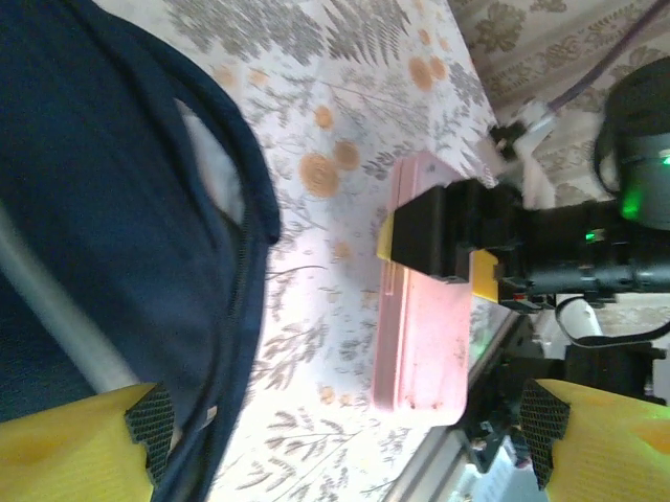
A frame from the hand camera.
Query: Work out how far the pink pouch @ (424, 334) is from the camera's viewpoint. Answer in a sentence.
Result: It's roughly 281 mm from the lens.
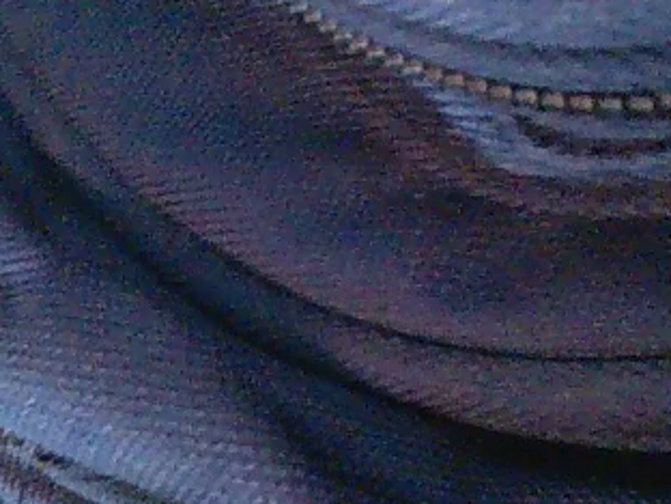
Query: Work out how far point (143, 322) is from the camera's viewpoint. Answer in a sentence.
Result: It's roughly 77 mm from the lens.
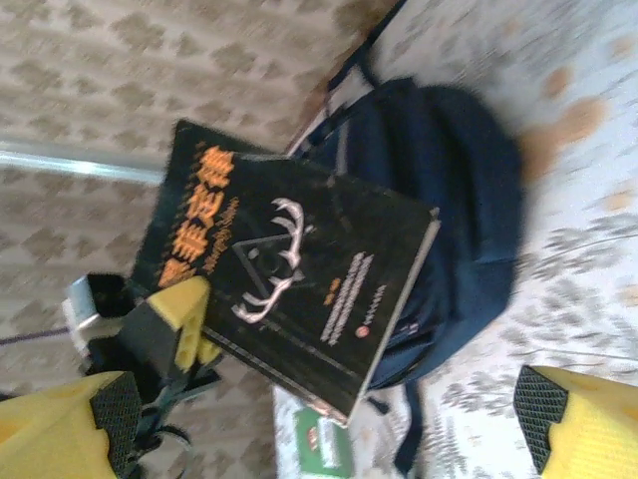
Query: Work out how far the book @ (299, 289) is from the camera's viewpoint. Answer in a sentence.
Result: It's roughly 259 mm from the lens.
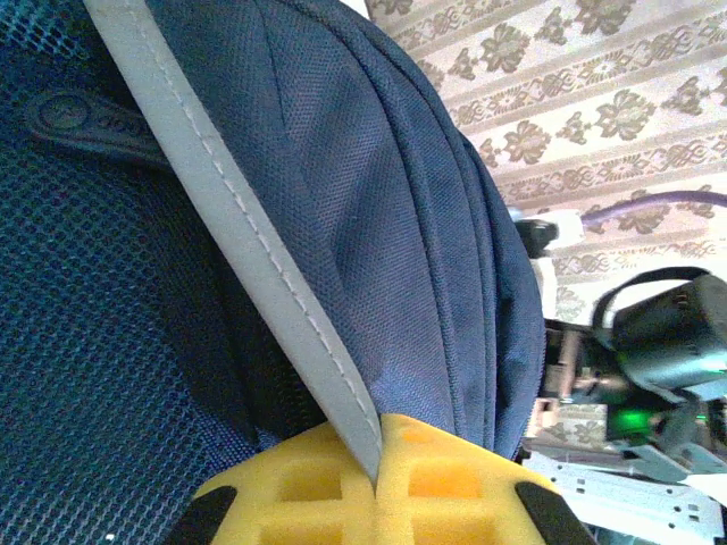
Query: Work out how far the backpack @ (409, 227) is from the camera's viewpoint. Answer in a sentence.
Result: It's roughly 115 mm from the lens.
